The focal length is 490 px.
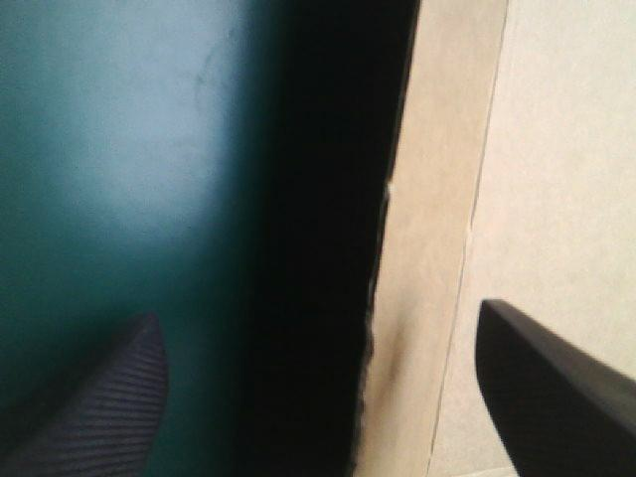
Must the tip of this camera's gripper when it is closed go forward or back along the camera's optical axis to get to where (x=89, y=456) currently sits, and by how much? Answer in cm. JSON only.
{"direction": "back", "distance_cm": 3.7}

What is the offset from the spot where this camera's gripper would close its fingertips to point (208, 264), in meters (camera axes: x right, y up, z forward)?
(-0.032, 0.017, 0.020)

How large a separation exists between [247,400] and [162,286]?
0.154 feet

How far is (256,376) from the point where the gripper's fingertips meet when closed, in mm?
42

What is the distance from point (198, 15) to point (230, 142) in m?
0.033

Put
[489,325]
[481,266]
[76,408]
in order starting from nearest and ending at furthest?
1. [76,408]
2. [489,325]
3. [481,266]

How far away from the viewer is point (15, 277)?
0.384ft

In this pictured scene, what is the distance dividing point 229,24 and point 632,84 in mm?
186

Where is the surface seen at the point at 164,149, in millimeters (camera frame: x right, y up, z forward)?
(-39, 17, 128)

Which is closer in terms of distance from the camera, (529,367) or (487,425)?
(529,367)

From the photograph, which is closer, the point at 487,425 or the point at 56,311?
the point at 56,311

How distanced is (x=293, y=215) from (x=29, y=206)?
68mm

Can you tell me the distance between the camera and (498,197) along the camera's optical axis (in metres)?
0.191

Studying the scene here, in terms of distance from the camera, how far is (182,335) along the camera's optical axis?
14.0 cm

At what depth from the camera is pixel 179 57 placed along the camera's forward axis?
4.96 inches

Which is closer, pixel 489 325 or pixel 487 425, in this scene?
pixel 489 325

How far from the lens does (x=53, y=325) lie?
12.3 cm

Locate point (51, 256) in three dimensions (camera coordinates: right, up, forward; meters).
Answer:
(-0.063, -0.010, 0.120)

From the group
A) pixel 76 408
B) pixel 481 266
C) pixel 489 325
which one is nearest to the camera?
pixel 76 408

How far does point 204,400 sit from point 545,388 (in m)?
0.097

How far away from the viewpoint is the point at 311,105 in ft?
0.471

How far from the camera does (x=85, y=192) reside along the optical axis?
0.121 m

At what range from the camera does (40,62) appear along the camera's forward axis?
0.112m

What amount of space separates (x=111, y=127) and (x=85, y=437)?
0.071 m

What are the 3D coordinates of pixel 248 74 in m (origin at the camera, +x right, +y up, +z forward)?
(-0.018, 0.038, 0.135)

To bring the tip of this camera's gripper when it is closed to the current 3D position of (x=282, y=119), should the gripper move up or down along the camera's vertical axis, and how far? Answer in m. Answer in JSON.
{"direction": "up", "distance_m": 0.059}

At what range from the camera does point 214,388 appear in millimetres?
147
